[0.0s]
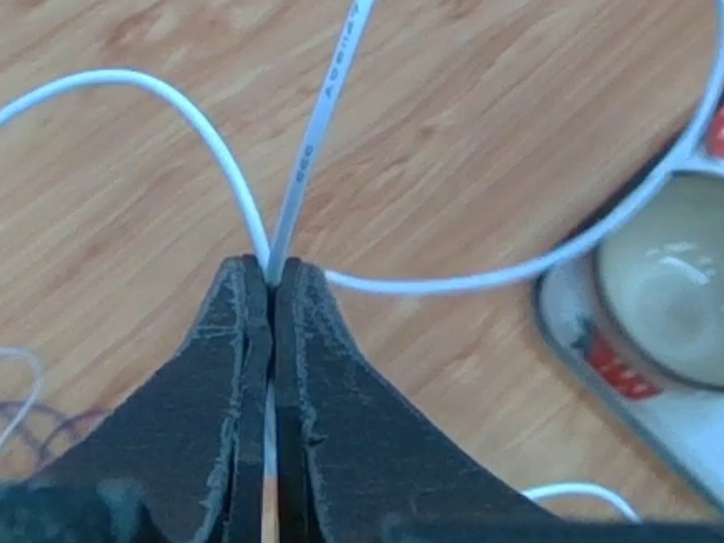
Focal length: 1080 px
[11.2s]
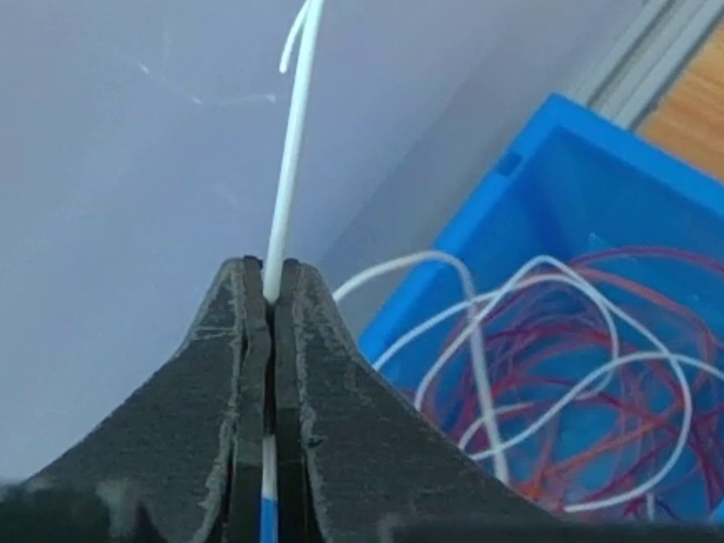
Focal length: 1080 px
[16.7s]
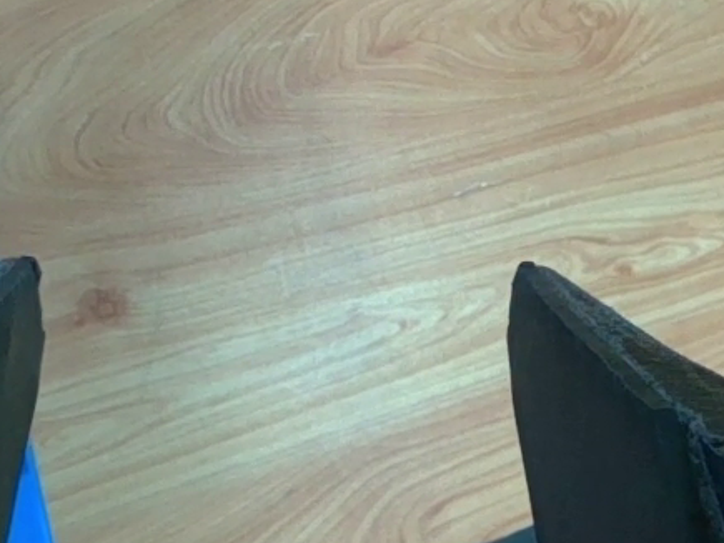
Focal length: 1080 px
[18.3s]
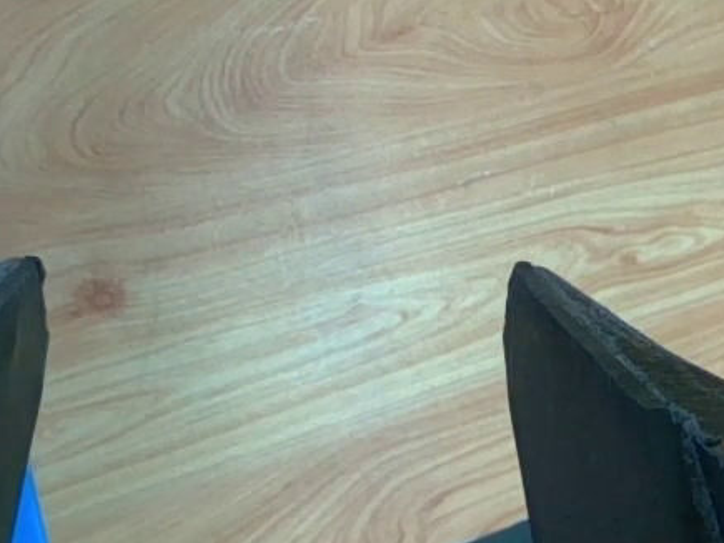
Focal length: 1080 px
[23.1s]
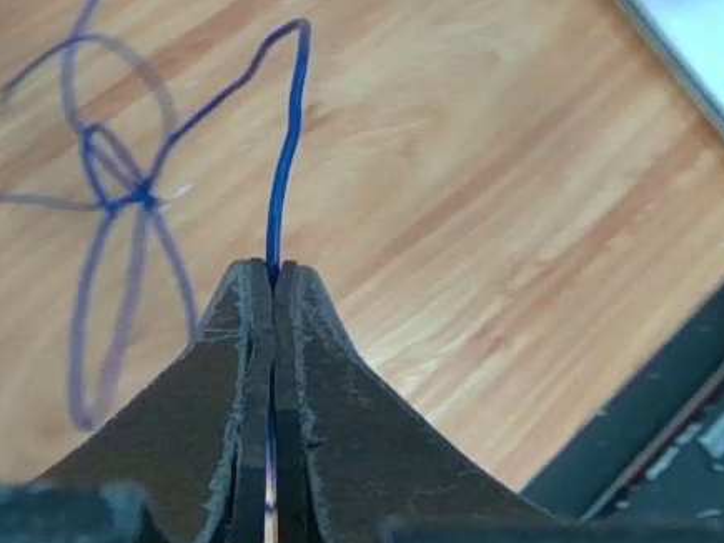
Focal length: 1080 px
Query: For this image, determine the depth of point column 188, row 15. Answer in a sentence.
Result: It's roughly 51.9 centimeters from the lens.
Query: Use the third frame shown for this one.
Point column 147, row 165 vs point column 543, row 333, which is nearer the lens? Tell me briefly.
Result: Point column 543, row 333, I think.
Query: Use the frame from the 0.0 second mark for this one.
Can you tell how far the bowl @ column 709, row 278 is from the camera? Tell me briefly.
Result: 65.2 centimeters from the camera.
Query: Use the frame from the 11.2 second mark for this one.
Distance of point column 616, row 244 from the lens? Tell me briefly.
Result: 50.6 centimeters from the camera.
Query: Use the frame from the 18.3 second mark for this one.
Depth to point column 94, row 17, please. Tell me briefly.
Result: 32.0 centimeters or so.
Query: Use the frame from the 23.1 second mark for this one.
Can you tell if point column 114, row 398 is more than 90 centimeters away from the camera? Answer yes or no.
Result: no
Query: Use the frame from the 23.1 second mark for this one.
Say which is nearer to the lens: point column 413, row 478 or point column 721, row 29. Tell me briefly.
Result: Point column 413, row 478, it seems.
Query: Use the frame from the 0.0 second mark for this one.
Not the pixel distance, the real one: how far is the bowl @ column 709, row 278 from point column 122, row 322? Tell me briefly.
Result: Roughly 34.4 centimeters.
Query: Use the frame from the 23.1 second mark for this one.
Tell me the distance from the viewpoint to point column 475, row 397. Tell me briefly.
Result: Estimated at 53.8 centimeters.
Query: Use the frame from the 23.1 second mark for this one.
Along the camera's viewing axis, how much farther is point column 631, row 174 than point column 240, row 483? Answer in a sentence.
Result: That's about 51.1 centimeters.
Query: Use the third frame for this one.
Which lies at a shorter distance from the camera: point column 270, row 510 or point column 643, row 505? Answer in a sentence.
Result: Point column 643, row 505 is nearer.
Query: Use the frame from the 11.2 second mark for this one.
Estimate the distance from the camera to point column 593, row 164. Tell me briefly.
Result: About 45.4 centimeters.
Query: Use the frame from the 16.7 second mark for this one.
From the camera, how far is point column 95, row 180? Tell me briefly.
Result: About 33.1 centimeters from the camera.
